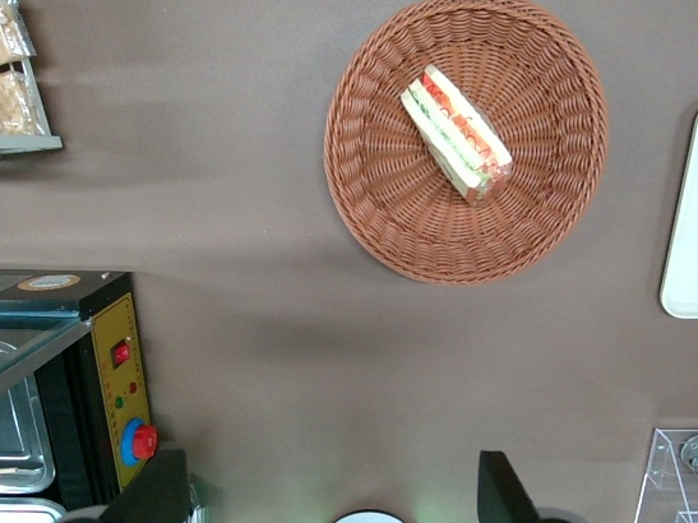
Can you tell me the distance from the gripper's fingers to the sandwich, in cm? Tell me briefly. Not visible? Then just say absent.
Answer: 38.1 centimeters, roughly.
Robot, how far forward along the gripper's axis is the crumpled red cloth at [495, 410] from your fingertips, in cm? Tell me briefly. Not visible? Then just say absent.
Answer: absent
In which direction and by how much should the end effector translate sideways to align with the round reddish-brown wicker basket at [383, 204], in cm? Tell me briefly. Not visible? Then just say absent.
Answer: Close to 2.6 centimeters to the right.
